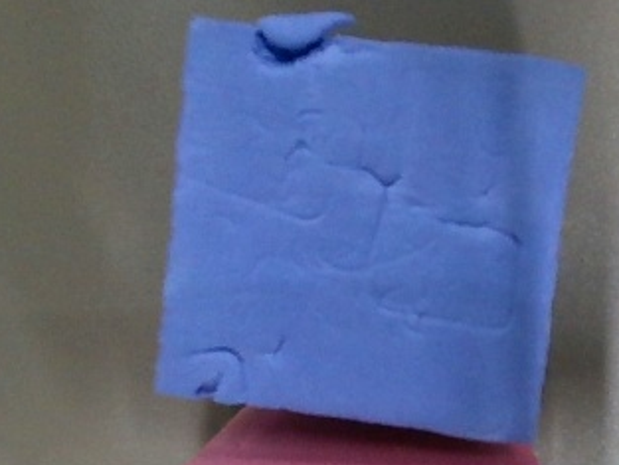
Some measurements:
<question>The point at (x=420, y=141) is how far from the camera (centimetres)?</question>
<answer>Around 11.6cm.</answer>
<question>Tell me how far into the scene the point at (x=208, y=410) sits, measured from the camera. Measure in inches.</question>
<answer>The point at (x=208, y=410) sits about 7.5in away.</answer>
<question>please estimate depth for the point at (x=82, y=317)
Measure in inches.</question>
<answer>Roughly 7.8in from the viewpoint.</answer>
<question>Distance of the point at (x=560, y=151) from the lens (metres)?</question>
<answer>It's about 0.111m away.</answer>
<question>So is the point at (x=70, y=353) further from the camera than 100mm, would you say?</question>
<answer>yes</answer>
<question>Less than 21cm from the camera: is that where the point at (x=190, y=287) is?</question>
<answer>yes</answer>
